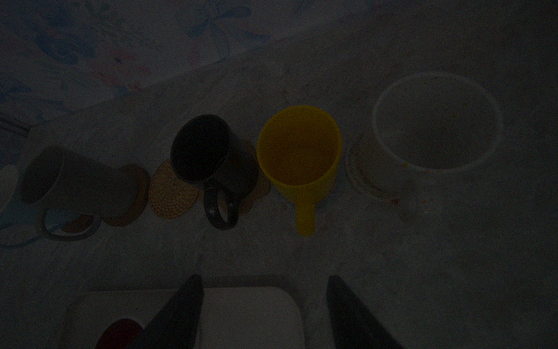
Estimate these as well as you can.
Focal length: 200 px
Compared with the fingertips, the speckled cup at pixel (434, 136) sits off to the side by 7.7 in right.
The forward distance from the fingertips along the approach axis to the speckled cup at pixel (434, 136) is 5.9 in.
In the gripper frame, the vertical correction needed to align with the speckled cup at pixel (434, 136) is 1.0 in up.
